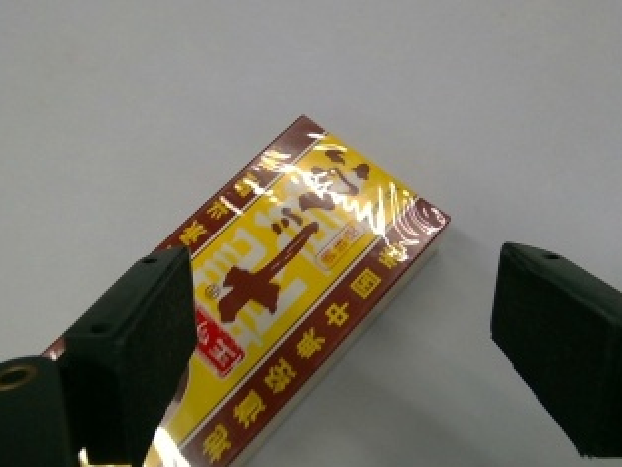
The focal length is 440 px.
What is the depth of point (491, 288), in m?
0.14
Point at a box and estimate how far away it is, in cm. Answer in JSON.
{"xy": [310, 238], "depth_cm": 12.3}
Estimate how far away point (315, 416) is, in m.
0.13
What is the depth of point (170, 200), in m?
0.16
